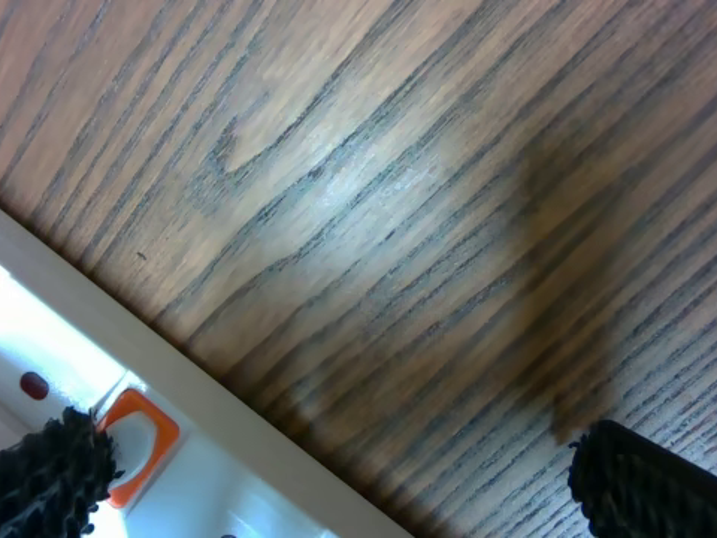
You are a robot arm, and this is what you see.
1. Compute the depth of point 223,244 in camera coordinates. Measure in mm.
About 115 millimetres
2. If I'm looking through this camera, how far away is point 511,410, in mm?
About 108 millimetres
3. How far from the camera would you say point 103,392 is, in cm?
About 10.2 centimetres
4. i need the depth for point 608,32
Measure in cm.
About 9.2 centimetres
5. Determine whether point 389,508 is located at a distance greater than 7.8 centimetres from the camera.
Yes
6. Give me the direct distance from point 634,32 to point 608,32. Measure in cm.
About 0.4 centimetres
